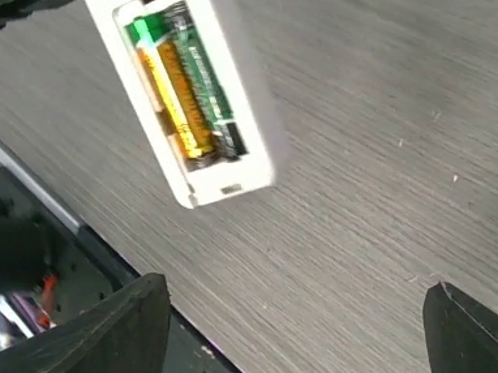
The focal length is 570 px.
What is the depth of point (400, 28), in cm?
29.0
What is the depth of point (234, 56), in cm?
15.4
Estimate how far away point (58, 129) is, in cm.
45.9
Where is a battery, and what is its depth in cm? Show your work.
Position in the image: (147, 30)
Opposite edges: (142, 17), (204, 165)
Size in the image = √((204 − 142)² + (165 − 17)²) = 160 px
Physical size ≈ 4.5 cm
Distance from the camera = focal length × physical size ÷ size in the image = 570 × 4.5 ÷ 160 = 16.0 cm
